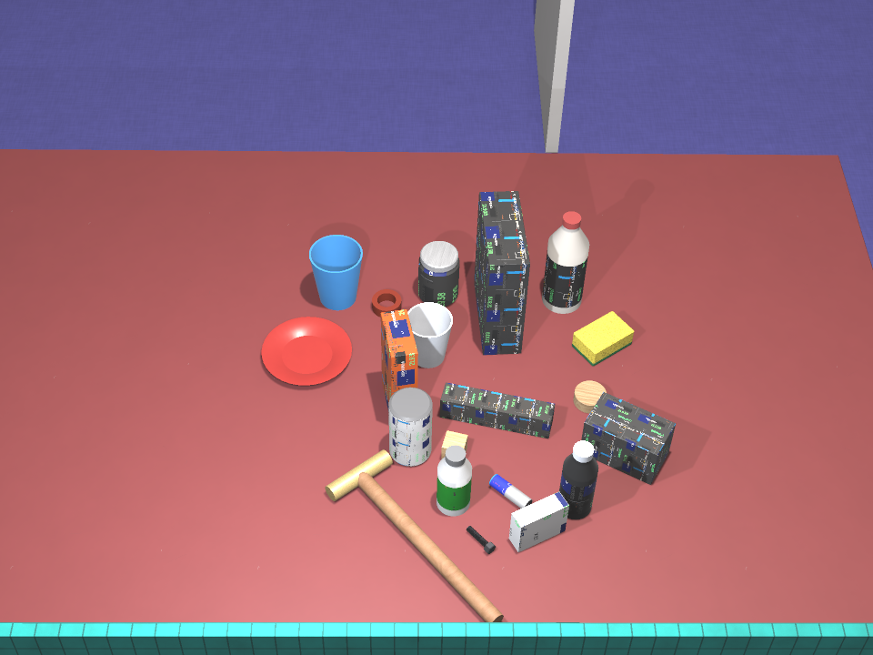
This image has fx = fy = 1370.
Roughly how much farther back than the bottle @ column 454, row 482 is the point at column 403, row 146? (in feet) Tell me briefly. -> 5.8 feet, approximately.
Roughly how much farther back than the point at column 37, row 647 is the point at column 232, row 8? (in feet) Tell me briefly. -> 8.0 feet, approximately.
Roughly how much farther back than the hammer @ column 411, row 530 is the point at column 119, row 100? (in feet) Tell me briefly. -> 6.1 feet, approximately.
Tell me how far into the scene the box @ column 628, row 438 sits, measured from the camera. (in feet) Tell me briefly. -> Roughly 6.8 feet from the viewpoint.
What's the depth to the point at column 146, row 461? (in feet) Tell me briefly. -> Looks like 7.0 feet.
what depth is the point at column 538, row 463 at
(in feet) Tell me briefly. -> Looks like 7.1 feet.
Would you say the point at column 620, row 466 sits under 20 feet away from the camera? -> Yes.
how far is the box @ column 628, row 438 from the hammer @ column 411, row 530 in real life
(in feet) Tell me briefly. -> Estimated: 1.2 feet.
